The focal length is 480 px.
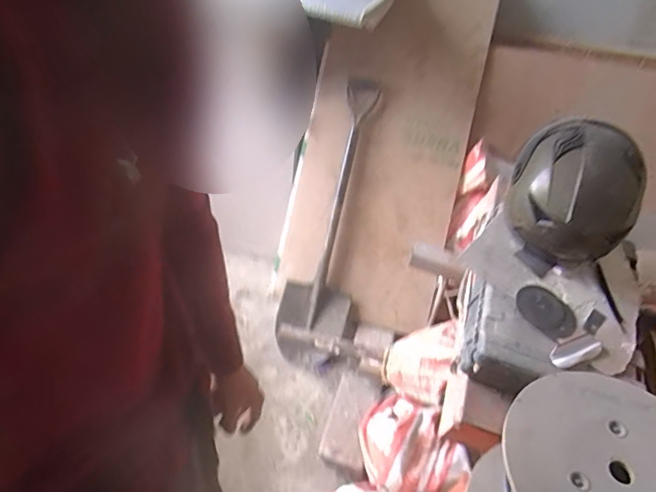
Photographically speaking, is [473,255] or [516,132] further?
[516,132]

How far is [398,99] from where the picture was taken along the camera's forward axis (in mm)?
1473

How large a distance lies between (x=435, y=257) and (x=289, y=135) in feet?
2.334

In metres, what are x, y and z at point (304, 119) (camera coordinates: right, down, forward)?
(-0.079, -0.427, 1.631)

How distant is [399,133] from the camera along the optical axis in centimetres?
148.8

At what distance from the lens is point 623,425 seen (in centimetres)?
69.3

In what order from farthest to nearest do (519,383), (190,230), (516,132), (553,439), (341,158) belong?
(341,158) > (516,132) > (519,383) > (553,439) > (190,230)

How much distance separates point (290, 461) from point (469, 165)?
0.973 metres

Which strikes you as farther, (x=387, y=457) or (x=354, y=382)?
(x=354, y=382)

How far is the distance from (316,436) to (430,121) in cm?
96.3

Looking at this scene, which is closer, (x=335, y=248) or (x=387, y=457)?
(x=387, y=457)

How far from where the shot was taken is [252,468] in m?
1.251

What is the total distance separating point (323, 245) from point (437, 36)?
27.93 inches

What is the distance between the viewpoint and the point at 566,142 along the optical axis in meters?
0.870

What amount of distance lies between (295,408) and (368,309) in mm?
397

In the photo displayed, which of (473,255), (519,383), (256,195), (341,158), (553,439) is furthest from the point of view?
(256,195)

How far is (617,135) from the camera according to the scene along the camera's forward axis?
87.2cm

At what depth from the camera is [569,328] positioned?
92.1 cm

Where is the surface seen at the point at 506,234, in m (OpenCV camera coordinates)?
(0.377, -0.025, 1.017)

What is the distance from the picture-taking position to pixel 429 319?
147.4 centimetres

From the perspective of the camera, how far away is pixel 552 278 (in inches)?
39.06

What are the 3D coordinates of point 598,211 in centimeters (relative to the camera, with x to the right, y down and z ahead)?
(49.0, -6.3, 87.2)

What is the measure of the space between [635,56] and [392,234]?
823 millimetres
